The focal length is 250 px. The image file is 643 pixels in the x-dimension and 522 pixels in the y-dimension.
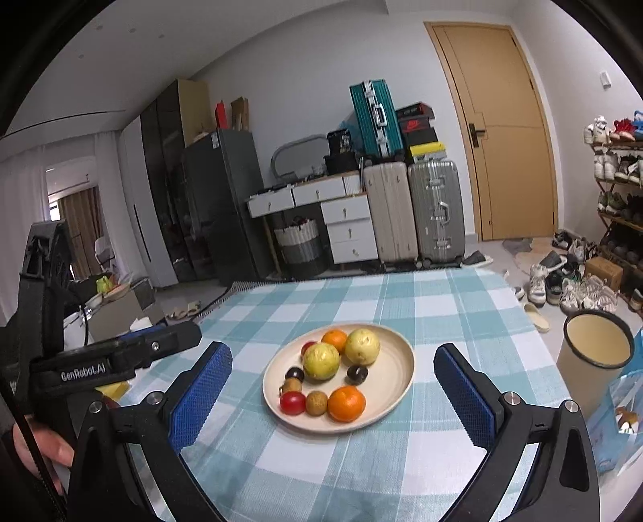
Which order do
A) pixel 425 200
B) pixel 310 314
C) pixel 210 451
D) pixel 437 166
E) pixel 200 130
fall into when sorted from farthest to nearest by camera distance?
pixel 200 130, pixel 425 200, pixel 437 166, pixel 310 314, pixel 210 451

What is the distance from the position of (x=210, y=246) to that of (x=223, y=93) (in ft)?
5.807

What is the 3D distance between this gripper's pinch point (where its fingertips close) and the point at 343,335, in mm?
228

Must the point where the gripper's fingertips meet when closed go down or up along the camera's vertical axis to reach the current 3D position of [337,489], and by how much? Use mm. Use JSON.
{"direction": "down", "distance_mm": 157}

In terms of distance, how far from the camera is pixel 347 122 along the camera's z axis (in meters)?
1.846

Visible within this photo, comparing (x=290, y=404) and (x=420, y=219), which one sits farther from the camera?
(x=420, y=219)

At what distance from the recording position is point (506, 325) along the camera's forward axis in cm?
31.1

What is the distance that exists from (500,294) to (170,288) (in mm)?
3427

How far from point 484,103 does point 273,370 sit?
239.0 centimetres

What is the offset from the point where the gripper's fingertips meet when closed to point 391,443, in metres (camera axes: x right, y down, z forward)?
(0.058, 0.129, 0.073)

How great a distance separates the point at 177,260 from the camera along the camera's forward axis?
2.524m

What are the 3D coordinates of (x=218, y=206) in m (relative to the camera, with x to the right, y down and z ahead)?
(-1.013, -0.637, 1.952)

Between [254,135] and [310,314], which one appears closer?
[310,314]

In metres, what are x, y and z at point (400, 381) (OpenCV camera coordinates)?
(0.082, 0.125, 0.273)

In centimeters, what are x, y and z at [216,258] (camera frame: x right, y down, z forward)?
(-113.0, -18.8, 220.3)

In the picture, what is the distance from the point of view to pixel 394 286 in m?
0.528

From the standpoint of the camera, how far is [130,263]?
2.516 metres

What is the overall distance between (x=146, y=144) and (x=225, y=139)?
4.529ft

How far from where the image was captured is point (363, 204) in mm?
1661

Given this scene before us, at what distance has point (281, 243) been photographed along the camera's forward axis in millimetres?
1943

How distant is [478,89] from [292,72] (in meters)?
1.717

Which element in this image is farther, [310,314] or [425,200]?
[425,200]

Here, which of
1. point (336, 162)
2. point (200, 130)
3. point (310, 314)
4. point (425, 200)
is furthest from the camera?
point (200, 130)

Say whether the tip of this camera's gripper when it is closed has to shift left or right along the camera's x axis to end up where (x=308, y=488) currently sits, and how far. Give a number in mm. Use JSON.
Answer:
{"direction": "left", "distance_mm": 24}

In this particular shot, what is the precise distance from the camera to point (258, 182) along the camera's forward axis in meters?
2.188

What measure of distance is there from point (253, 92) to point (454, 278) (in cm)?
260.4

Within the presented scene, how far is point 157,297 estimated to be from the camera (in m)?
2.543
